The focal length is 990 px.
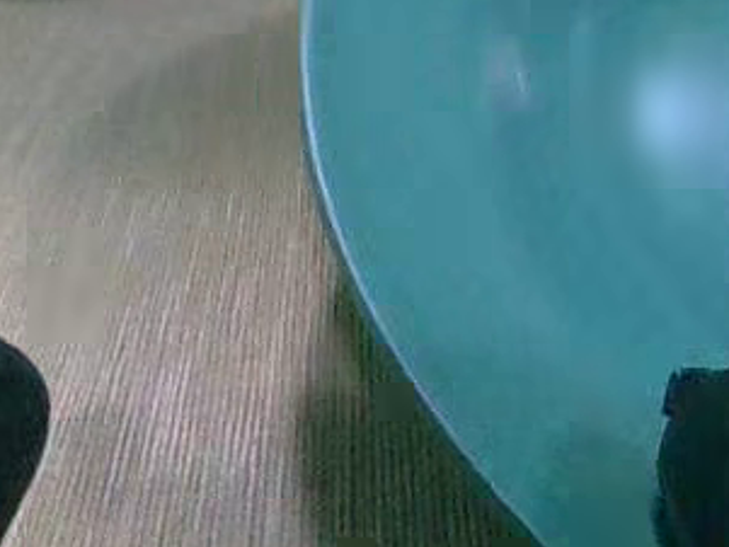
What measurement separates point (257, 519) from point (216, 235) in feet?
0.201

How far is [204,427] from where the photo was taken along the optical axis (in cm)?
14.5

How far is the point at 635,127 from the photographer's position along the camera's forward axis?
0.145 metres

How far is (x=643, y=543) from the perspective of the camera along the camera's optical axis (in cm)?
9.7

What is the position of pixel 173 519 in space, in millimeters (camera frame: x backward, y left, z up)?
(-134, 26, -34)

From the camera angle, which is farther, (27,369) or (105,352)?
(105,352)

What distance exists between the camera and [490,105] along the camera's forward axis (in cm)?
15.0

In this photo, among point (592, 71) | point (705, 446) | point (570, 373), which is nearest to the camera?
point (705, 446)

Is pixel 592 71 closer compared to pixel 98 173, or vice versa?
pixel 592 71

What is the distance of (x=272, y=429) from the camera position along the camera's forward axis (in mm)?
144

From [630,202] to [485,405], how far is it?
4.4 centimetres

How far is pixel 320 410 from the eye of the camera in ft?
0.479

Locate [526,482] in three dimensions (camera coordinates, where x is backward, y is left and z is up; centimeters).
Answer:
(-10.1, -1.6, -2.1)

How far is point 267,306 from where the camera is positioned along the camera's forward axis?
0.534ft

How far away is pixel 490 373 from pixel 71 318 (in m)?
0.082

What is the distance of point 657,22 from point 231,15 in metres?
0.121

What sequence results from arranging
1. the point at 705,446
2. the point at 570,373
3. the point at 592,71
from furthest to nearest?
the point at 592,71 → the point at 570,373 → the point at 705,446

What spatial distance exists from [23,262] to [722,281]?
0.384 ft

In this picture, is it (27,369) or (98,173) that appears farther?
(98,173)

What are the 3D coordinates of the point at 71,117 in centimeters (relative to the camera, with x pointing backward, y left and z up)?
(-21.2, 6.4, 3.4)

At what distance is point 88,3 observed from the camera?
0.828 ft

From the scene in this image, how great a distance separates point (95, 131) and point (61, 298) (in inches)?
2.06

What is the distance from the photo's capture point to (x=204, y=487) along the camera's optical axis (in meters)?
0.137
